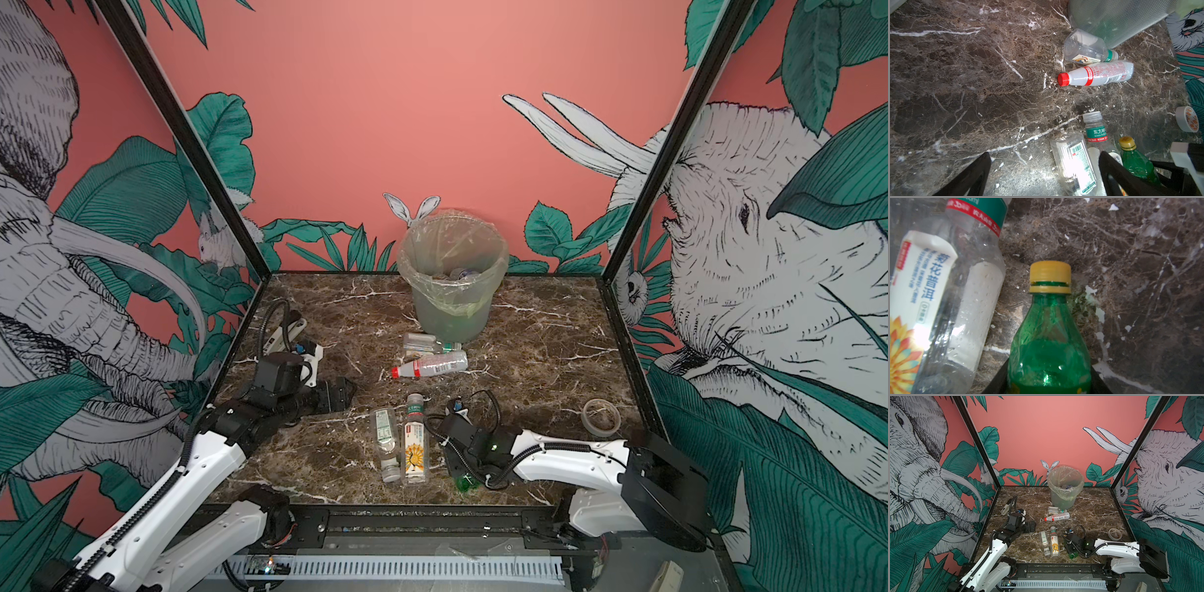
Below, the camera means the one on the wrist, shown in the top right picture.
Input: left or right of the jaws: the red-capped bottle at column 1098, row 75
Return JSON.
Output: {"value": "right"}
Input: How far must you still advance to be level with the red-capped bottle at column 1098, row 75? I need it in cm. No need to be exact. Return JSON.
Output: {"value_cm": 19}
